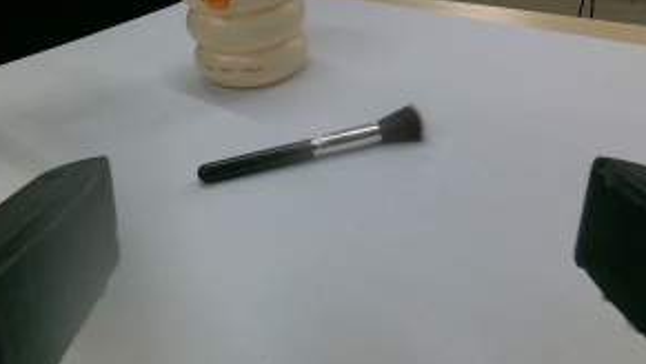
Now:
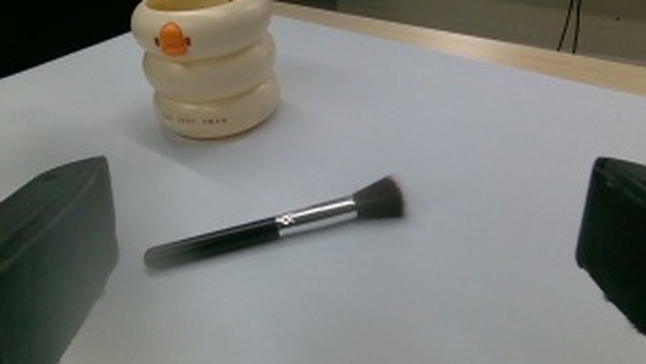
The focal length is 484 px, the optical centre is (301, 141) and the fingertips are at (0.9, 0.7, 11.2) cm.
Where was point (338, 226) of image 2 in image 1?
[365, 148]
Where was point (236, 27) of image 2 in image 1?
out of view
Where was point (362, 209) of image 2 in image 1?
[386, 133]
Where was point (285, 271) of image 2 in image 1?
[315, 187]
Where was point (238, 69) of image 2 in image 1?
[273, 23]
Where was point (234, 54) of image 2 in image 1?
[269, 9]
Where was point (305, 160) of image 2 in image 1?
[333, 101]
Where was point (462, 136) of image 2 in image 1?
[478, 79]
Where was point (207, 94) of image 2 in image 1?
[245, 45]
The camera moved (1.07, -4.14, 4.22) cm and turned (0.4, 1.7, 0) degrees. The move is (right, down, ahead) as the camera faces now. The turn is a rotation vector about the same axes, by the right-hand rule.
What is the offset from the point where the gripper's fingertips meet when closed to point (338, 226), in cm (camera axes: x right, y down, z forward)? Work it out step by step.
Same point in image 1: (365, 148)
Lens distortion: small
Without the rotation = (365, 148) rotated by (-0.4, -1.7, 0) degrees = (350, 151)
Shift in y = 151 − 226 = -75 px
Pixels from centre = 151 − 141 = 10 px
Depth = (focal length × move down − pixels from centre × move ahead) / shift = (484 × (-4.14) − 10 × 4.22) / (-75) = (-2003.76 − 42.2) / (-75) = -2045.96 / (-75) = 27.3 cm
Right of the camera = (x − centre x) × depth / focal length = (338 − 301) × 27.3 / 484 = 2.1 cm
Down from the camera = (y − centre y) × depth / focal length = (226 − 141) × 27.3 / 484 = 4.8 cm
Offset = (right, down, depth) − fingertips = (2.1, 4.8, 27.3) − (0.9, 0.7, 11.2) = (1.2, 4.1, 16.1) cm
Between the fingers? no
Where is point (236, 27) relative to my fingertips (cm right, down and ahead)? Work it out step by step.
Same point in image 1: out of view, so can't triangulate
Depth by eye ≈ 32.6 cm
Right of the camera = (x − centre x) × depth / focal length = (236 − 301) × 32.6 / 484 = -4.4 cm
Down from the camera = (y − centre y) × depth / focal length = (27 − 141) × 32.6 / 484 = -7.7 cm
Offset = (right, down, depth) − fingertips = (-4.4, -7.7, 32.6) − (0.9, 0.7, 11.2) = (-5.3, -8.4, 21.4) cm
Between the fingers? no
